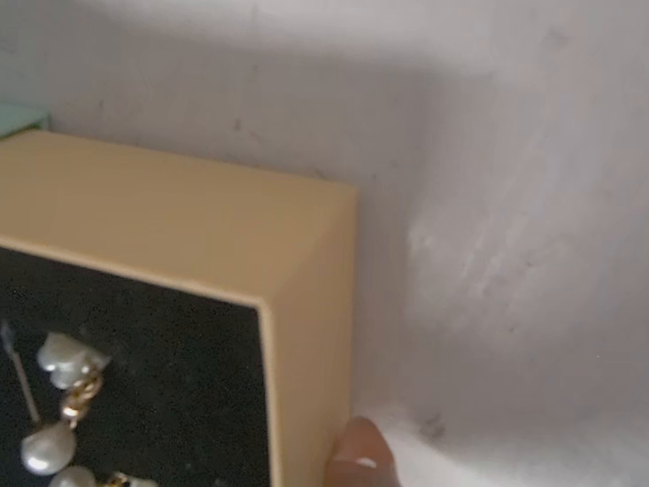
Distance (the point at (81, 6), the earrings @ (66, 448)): 78 mm
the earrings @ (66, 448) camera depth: 118 mm
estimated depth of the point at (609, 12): 69 mm
